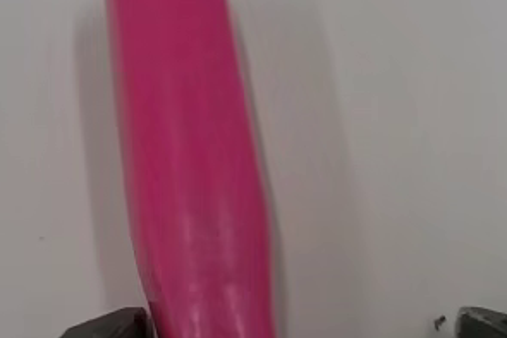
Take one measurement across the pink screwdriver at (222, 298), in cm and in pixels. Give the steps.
Actual span ≈ 1.7 cm
Opposite edges: (152, 310), (271, 290)
Span in pixels = √((271 - 152)² + (310 - 290)²) = 121 px
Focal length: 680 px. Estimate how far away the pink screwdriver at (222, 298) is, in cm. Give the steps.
Depth = focal length × actual span / span in pixels = 680 × 1.7 / 121 = 9.6 cm
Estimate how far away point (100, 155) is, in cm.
11.4
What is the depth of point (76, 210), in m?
0.110
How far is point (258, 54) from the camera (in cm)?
12.3
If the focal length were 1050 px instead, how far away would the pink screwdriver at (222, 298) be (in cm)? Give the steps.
Depth = focal length × actual span / span in pixels = 1050 × 1.7 / 121 = 14.8 cm
